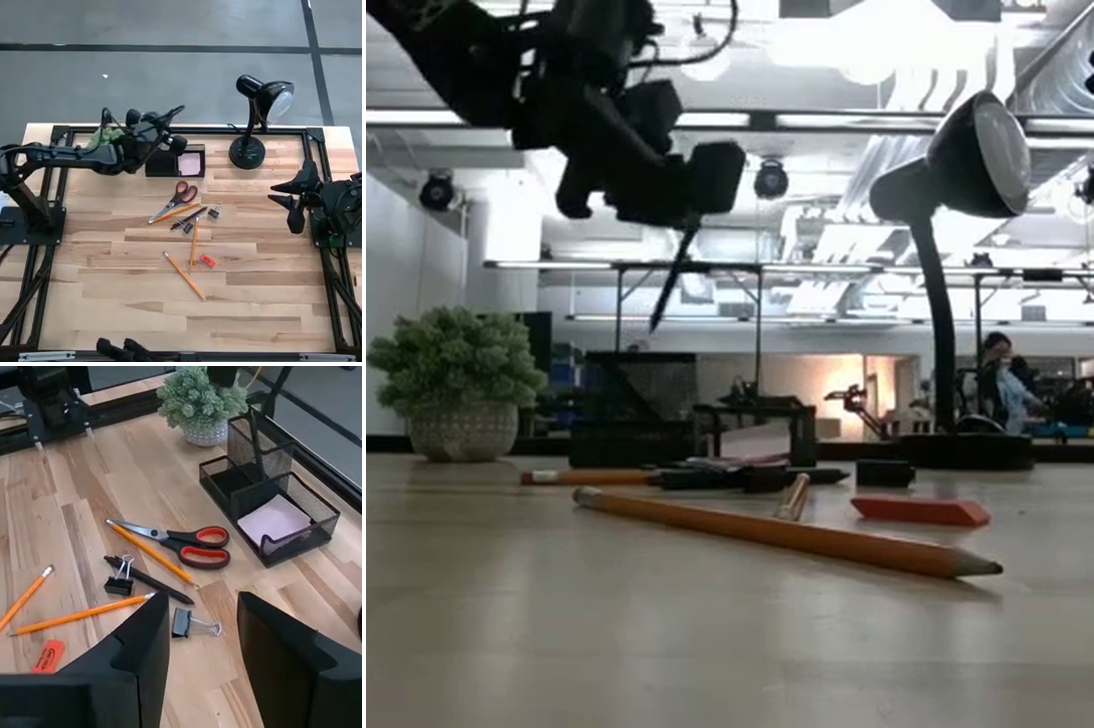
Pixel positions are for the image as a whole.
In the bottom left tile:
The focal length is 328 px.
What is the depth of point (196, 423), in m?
0.546
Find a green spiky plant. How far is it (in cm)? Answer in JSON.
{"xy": [199, 402], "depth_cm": 52.8}
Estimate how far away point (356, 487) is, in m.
0.489
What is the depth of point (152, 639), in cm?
7.1
